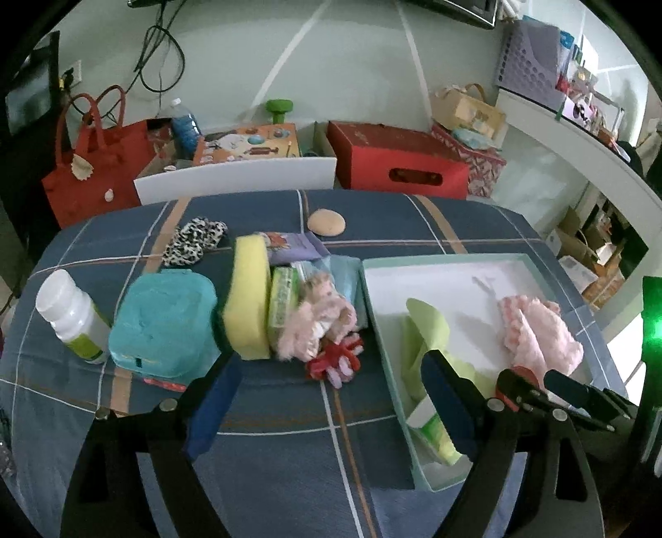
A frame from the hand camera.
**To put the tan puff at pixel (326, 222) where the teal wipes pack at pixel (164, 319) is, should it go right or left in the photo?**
left

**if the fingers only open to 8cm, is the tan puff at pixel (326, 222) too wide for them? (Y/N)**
N

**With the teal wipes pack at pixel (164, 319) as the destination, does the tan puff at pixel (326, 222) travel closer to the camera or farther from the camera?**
closer

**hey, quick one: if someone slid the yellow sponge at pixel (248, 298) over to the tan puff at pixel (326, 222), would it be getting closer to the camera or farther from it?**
farther

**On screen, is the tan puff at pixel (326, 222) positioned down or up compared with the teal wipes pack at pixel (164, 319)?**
up

